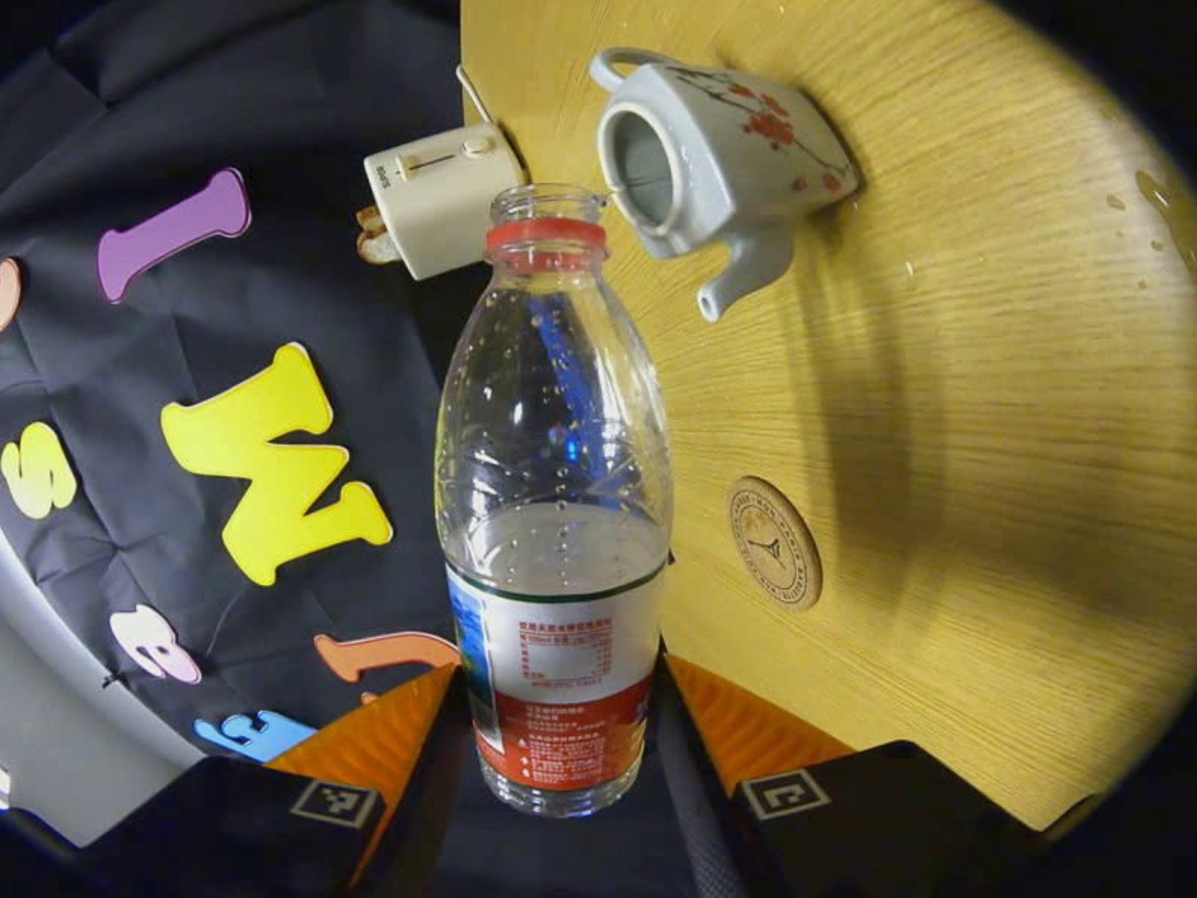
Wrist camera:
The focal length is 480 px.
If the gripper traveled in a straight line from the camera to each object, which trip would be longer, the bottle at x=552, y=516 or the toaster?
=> the toaster
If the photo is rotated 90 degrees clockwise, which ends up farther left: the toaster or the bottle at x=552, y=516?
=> the bottle
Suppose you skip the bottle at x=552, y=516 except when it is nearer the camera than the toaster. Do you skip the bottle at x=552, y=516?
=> no
